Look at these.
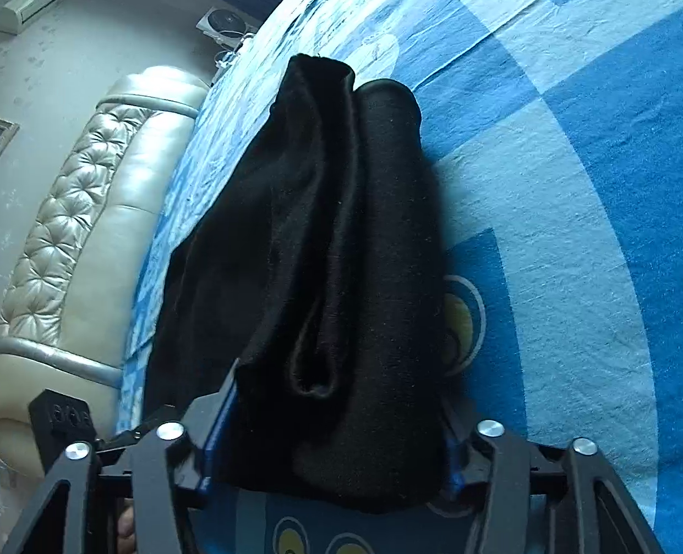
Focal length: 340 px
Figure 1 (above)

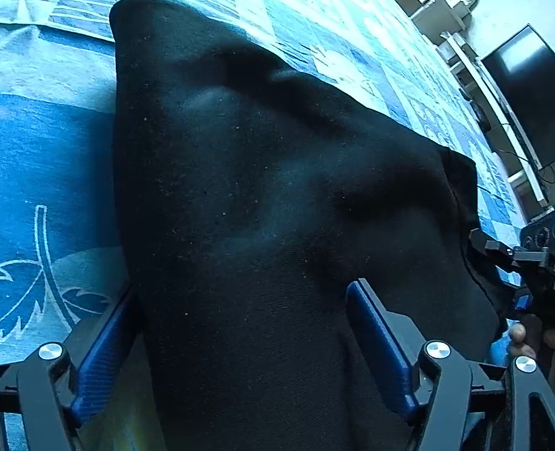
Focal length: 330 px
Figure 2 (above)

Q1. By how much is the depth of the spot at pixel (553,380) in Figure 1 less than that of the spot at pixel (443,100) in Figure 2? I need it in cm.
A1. 55.6

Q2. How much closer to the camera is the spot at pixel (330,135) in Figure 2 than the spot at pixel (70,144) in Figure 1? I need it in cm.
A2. 107.7

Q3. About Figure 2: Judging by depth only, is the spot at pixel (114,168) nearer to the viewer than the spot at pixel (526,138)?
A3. Yes.

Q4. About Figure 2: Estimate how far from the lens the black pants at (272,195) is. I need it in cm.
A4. 11.9

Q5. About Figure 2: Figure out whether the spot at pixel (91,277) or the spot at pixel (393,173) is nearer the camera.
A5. spot at pixel (91,277)

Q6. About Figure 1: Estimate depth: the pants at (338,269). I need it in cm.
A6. 10.6

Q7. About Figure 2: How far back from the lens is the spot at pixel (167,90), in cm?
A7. 10.3

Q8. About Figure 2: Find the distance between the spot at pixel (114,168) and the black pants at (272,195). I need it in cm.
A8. 5.6

